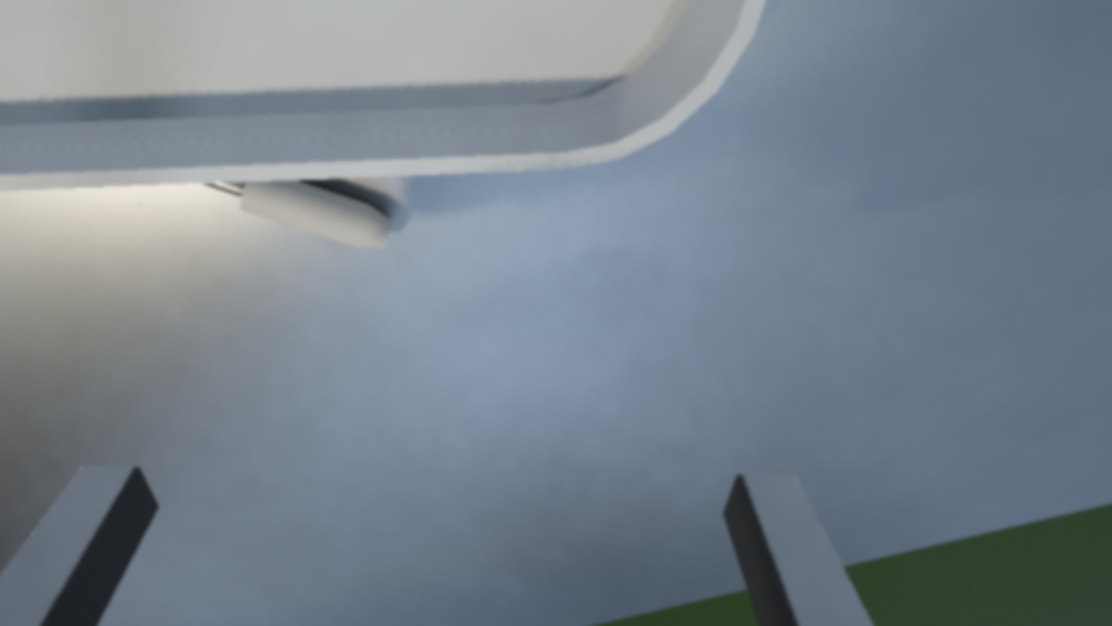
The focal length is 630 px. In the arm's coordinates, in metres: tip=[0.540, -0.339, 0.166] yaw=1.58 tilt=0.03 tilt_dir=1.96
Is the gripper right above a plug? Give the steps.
Plug: pixel (312, 211)
Spot straight below the gripper: (456, 241)
Gap right in the image ~ -0.036 m
Gap up in the image ~ 0.015 m
Image right, in the arm's axes = (cos(yaw), sin(yaw)) = (cos(1.58), sin(1.58)) = (-0.009, 1.000)
Image up, in the arm's axes = (-sin(yaw), cos(yaw)) = (-1.000, -0.009)
Move = gap right * image right + gap up * image up = -0.036 * (-0.009, 1.000) + 0.015 * (-1.000, -0.009) = (-0.015, -0.036) m
New position = tip + move = (0.540, -0.339) + (-0.015, -0.036) = (0.525, -0.375) m
Length of the move = sqrt((-0.015)**2 + (-0.036)**2) = 0.039 m
Lined up (within 0.02 m)? 0.039 >= 0.02, so no
